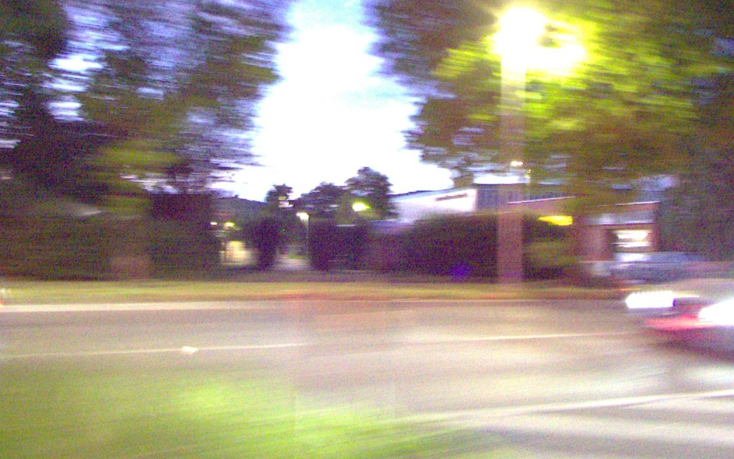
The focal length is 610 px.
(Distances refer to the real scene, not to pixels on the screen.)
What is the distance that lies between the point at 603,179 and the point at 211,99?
396 inches

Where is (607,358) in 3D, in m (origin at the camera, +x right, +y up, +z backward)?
(2.93, -1.53, -7.75)

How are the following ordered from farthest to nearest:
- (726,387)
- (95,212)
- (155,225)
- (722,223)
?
(722,223), (155,225), (95,212), (726,387)

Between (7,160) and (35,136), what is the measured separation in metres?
1.12

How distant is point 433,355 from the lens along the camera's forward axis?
740 cm

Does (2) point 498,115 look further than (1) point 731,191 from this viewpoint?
No

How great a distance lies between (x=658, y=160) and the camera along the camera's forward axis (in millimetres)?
15476

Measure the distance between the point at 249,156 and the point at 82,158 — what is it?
16.9ft

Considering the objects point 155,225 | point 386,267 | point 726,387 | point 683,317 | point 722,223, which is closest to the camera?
point 726,387

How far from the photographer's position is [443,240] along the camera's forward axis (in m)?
22.3

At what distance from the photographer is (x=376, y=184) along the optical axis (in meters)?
61.3

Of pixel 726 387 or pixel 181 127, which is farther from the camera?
pixel 181 127

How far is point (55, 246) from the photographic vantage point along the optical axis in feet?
50.1

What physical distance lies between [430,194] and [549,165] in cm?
5835

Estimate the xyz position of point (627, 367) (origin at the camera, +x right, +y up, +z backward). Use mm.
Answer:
(3020, -1543, -7363)

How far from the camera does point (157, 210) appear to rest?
749 inches

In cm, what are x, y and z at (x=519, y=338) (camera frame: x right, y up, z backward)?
(219, -152, -898)

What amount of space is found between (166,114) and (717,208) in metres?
34.6

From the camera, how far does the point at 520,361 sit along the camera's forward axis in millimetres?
7267

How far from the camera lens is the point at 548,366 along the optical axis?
709 cm

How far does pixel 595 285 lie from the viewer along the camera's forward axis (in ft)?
54.1

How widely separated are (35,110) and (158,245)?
18.8ft
